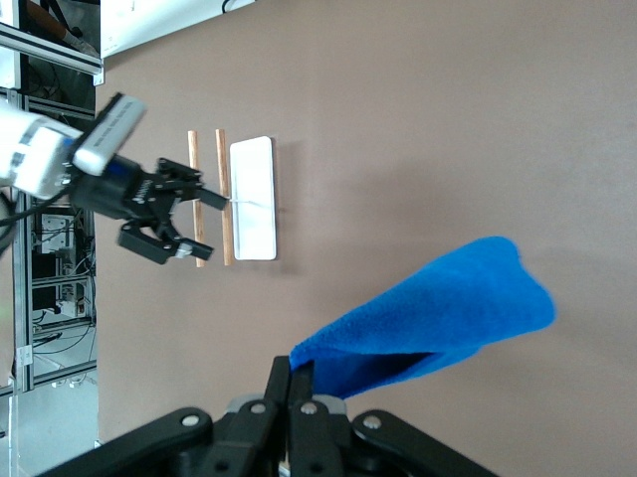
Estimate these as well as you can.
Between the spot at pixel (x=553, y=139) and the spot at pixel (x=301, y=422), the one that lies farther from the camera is the spot at pixel (x=553, y=139).
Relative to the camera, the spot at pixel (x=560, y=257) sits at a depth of 495 mm.
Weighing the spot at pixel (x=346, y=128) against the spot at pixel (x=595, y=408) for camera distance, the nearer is the spot at pixel (x=595, y=408).
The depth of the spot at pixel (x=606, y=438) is 472 mm.
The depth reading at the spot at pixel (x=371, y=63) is 641 mm.
